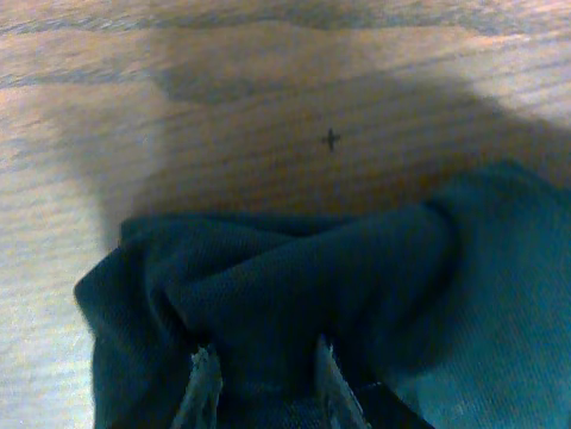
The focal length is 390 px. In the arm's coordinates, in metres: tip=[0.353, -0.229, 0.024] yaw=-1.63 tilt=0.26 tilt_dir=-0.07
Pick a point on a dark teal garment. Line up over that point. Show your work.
Dark teal garment: pixel (471, 290)
Where the gripper would land: (263, 343)
Gap right in the image: about 0.055 m
Gap up in the image: about 0.013 m
Image right, in the arm's axes = (cos(yaw), sin(yaw)) = (cos(-1.63), sin(-1.63)) = (-0.059, -0.998)
Image up, in the arm's axes = (-sin(yaw), cos(yaw)) = (0.998, -0.059)
Move = gap right * image right + gap up * image up = 0.055 * (-0.059, -0.998) + 0.013 * (0.998, -0.059) = (0.010, -0.056) m
Target = tip + move = (0.353, -0.229) + (0.010, -0.056) = (0.363, -0.285) m
Distance to move = sqrt(0.010^2 + (-0.056)^2) = 0.057 m
Lined up before moving (within 0.02 m)? 0.057 >= 0.02, so no
